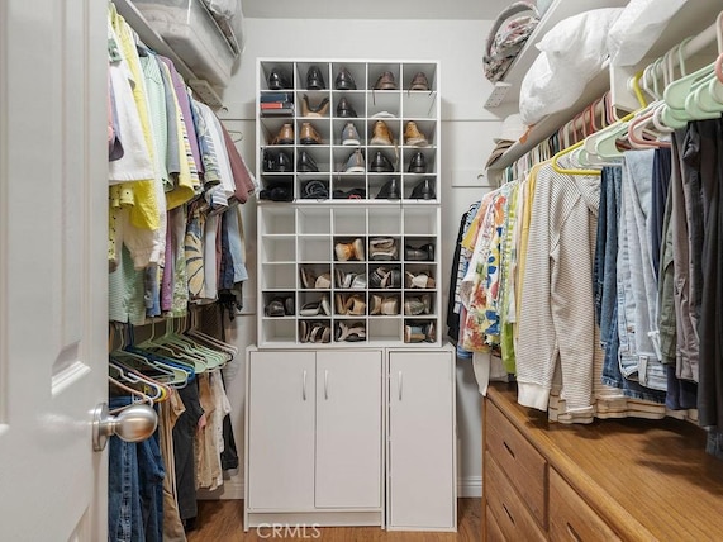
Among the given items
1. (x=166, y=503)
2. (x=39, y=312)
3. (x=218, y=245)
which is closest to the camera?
(x=39, y=312)

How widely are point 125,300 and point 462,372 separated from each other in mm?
1720

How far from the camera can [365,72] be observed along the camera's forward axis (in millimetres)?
2087

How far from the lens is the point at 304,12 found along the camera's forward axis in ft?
7.41

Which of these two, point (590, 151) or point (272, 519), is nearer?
point (590, 151)

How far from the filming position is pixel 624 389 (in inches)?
36.8

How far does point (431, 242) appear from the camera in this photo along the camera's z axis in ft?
7.28

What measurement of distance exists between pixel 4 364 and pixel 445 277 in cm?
209

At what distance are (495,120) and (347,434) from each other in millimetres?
1824

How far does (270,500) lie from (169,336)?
0.89 m

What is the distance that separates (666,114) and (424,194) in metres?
1.38

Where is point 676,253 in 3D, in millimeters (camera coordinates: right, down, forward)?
(562, -30, 733)

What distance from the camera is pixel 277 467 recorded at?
78.3 inches

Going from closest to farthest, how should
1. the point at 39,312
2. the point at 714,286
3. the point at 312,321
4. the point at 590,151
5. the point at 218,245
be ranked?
the point at 39,312, the point at 714,286, the point at 590,151, the point at 218,245, the point at 312,321

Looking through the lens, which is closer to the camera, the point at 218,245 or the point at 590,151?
the point at 590,151

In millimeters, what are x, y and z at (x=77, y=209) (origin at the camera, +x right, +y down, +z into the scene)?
(-374, -81, 574)

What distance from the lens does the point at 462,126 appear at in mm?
2328

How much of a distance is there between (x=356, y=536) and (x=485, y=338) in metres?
1.13

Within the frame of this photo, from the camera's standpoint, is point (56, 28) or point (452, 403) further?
point (452, 403)

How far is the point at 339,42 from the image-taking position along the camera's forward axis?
230 cm

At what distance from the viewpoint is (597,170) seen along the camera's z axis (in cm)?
119

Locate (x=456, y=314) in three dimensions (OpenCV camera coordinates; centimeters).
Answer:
(45, 20, 197)

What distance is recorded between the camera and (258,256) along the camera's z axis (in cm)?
208
